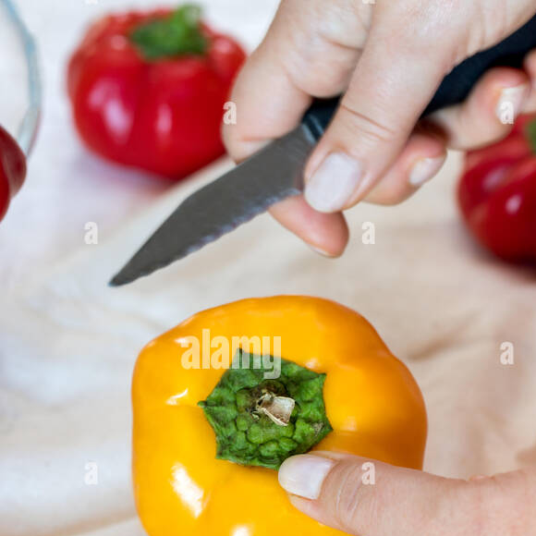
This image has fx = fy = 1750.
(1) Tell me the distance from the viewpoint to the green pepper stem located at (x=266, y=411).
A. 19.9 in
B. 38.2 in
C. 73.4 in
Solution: A
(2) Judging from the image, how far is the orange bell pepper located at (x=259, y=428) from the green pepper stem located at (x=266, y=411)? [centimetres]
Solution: 0.5 cm
